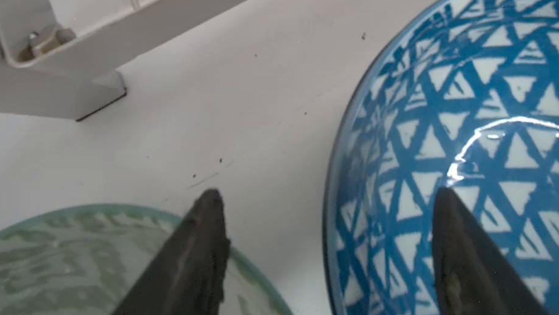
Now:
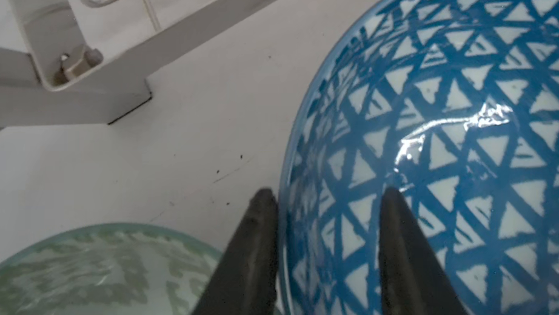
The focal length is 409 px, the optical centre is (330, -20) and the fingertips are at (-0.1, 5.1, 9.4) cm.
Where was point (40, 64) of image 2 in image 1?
[5, 39]
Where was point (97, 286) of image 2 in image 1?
[69, 288]
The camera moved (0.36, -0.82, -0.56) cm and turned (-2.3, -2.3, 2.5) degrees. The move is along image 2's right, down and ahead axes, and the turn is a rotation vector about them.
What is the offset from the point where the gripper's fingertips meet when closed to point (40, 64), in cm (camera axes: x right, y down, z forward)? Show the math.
In image 1: (5, 39)
Lens distortion: small
With the camera's turn undone = (5, 39) rotated by (2.3, 2.3, -2.5) degrees = (35, 34)
Disparity in y = 34 − 64 = -30 px
Pixels from centre = 34 − (-20) = 54 px
Depth = (focal length × move down − pixels from centre × move ahead) ÷ disparity = (409 × (-0.82) − 54 × (-0.56)) ÷ (-30) = (-335.38 − (-30.24)) ÷ (-30) = -305.14 ÷ (-30) = 10.2 cm
Right of the camera = (x − centre x) × depth ÷ focal length = (40 − 330) × 10.2 ÷ 409 = -7.2 cm
Down from the camera = (y − centre y) × depth ÷ focal length = (64 − (-20)) × 10.2 ÷ 409 = 2.1 cm
Offset = (right, down, depth) − fingertips = (-7.2, 2.1, 10.2) − (-0.1, 5.1, 9.4) = (-7.1, -3.0, 0.8) cm
Between the fingers? no
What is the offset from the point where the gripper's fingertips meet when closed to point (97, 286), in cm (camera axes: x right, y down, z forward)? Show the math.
In image 1: (69, 288)
Lens distortion: small, but non-square pixels can throw off triangulation
Depth ≈ 13.7 cm
Right of the camera ≈ -7.8 cm
Down from the camera ≈ 9.6 cm
Offset = (right, down, depth) − fingertips = (-7.8, 9.6, 13.7) − (-0.1, 5.1, 9.4) = (-7.7, 4.5, 4.3) cm
Between the fingers? no
